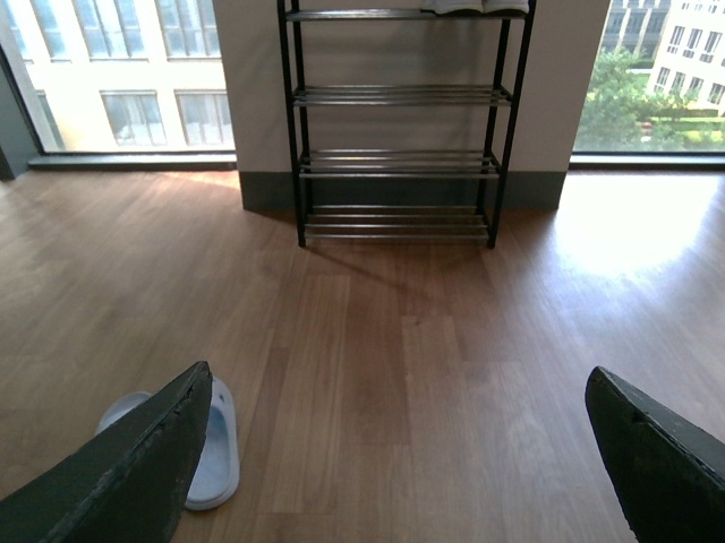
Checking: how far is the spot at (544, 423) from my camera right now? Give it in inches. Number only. 27.4
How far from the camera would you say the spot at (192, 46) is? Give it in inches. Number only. 55.9
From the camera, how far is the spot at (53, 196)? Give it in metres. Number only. 1.422
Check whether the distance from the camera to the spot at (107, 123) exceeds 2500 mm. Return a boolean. False
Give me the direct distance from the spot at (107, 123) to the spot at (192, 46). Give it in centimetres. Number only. 42.1
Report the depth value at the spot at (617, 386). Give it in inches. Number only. 3.5
